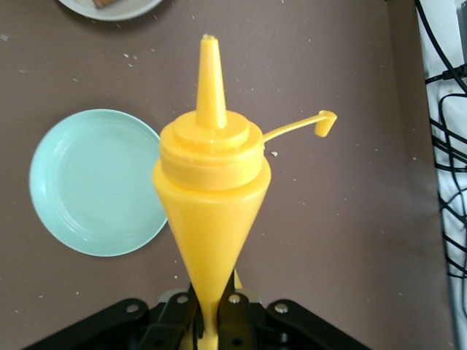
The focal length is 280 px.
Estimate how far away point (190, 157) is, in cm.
8.5
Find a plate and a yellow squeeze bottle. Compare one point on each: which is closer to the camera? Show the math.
Plate: at (96, 200), depth ≈ 39.8 cm
Yellow squeeze bottle: at (211, 176), depth ≈ 8.6 cm
Depths: 8.6 < 39.8
Closer to the camera: yellow squeeze bottle
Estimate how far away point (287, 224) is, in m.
0.40
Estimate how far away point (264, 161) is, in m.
0.10
